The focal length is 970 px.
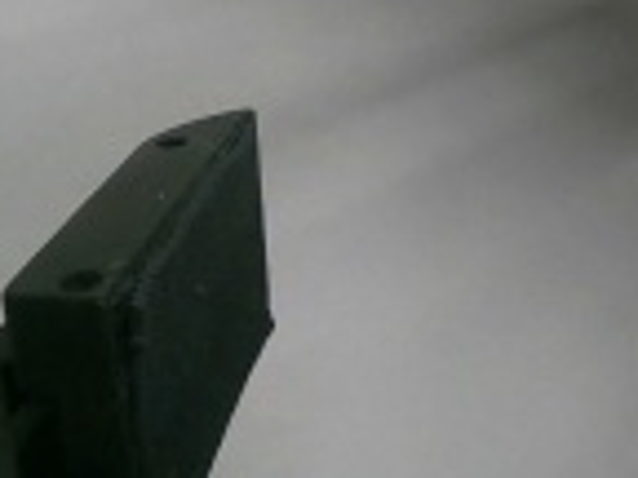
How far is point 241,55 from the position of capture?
201 mm

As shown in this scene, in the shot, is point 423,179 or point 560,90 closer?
point 423,179

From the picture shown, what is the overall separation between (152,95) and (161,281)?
4.78 inches

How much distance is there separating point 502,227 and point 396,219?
0.027 meters

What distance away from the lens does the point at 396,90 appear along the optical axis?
0.214 meters

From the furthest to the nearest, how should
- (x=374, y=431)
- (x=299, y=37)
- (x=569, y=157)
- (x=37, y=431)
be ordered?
(x=569, y=157) > (x=299, y=37) > (x=374, y=431) > (x=37, y=431)

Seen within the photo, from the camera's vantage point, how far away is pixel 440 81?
0.220m

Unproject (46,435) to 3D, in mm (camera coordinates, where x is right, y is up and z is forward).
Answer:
(-18, -13, 72)

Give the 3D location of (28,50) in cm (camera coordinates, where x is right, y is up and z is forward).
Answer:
(-5.2, 3.5, 18.4)

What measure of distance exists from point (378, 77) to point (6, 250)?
8.6 centimetres

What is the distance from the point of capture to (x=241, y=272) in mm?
94

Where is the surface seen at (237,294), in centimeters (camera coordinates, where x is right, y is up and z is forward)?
(-0.7, -0.5, 9.4)

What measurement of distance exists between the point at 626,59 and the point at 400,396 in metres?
0.118

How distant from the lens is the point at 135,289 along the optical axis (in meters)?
0.072

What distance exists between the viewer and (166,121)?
190mm

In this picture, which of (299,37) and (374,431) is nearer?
(374,431)

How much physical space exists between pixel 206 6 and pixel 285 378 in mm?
78

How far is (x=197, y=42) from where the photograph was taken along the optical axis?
0.198m

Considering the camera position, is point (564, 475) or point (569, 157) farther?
point (569, 157)

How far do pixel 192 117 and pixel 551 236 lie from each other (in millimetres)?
85

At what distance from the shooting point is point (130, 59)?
7.54 inches

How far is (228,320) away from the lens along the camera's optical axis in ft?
0.298

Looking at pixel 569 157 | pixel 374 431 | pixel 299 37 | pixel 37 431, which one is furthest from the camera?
pixel 569 157
